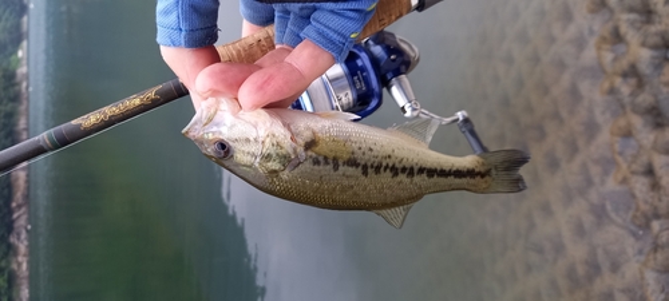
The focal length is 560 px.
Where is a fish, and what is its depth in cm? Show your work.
Position in the image: (343, 159)
Endpoints: (182, 133), (525, 183)
Span in the image = √((525 - 182)² + (183 - 133)²) = 347 px
True span ≈ 17.5 cm
Distance from the camera = focal length × true span / span in the image = 560 × 17.5 / 347 = 28.2 cm
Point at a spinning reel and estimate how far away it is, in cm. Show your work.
Position in the image: (371, 82)
Endpoints: (325, 72), (472, 123)
Span in the image = √((472 - 325)² + (123 - 72)²) = 156 px
True span ≈ 9.9 cm
Distance from the camera = focal length × true span / span in the image = 560 × 9.9 / 156 = 35.5 cm
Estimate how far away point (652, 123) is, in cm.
35.8
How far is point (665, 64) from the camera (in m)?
0.35
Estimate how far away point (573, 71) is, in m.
0.42
